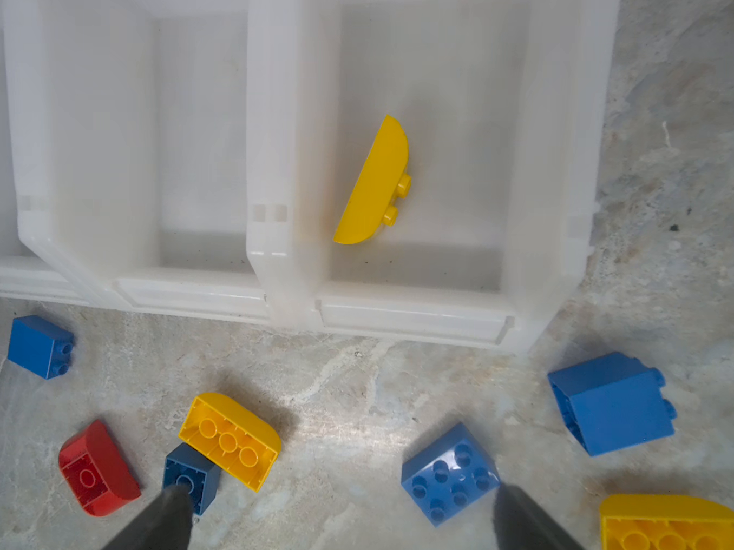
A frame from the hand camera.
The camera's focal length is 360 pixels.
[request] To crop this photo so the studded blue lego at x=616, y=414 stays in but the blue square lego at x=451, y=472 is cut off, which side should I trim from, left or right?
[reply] Left
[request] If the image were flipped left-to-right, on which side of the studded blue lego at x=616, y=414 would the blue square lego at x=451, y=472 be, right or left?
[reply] Right
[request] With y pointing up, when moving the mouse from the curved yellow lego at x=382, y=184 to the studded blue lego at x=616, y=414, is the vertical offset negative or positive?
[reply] Negative
